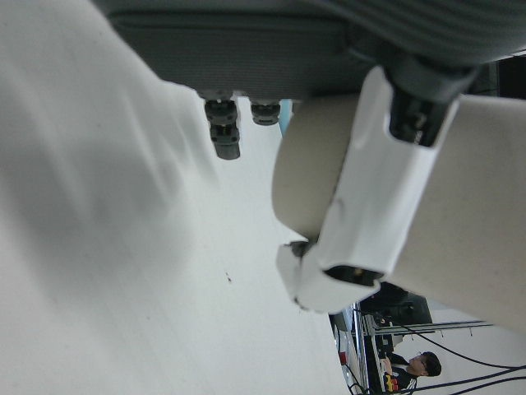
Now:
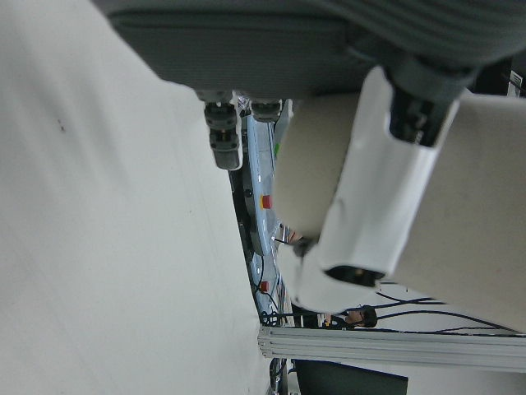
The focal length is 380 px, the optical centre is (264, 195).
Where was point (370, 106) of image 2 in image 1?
on the gripper
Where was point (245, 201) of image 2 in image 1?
hidden
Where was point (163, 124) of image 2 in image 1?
[276, 238]
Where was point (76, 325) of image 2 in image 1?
out of view
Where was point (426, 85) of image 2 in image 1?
on the gripper
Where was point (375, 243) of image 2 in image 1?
moved
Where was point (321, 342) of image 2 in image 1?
out of view
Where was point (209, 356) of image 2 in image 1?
out of view
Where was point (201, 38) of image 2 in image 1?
on the gripper
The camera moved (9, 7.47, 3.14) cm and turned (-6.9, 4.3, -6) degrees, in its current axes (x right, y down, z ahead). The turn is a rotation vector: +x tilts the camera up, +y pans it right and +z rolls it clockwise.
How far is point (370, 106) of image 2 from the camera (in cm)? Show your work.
Same point in image 1: it moves with the camera, so can't triangulate
Depth by eye ≈ 8.0 cm
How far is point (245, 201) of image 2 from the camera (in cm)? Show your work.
Same point in image 1: hidden, so can't triangulate
Depth by eye ≈ 76.7 cm
